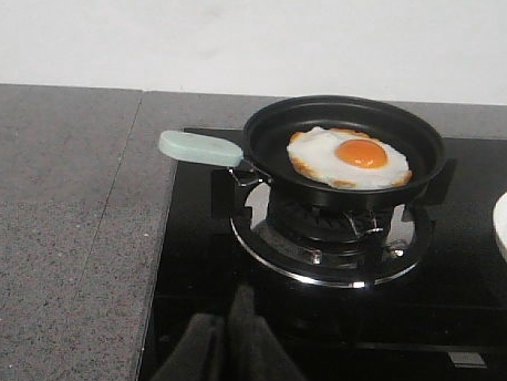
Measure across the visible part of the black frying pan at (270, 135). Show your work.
Real size ≈ 22.2 cm
Edge pixels: (159, 141), (443, 159)
Apparent size = √((443 − 159)² + (159 − 141)²) = 285 px
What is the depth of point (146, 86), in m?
0.716
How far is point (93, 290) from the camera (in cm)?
43.0
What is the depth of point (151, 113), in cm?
66.5
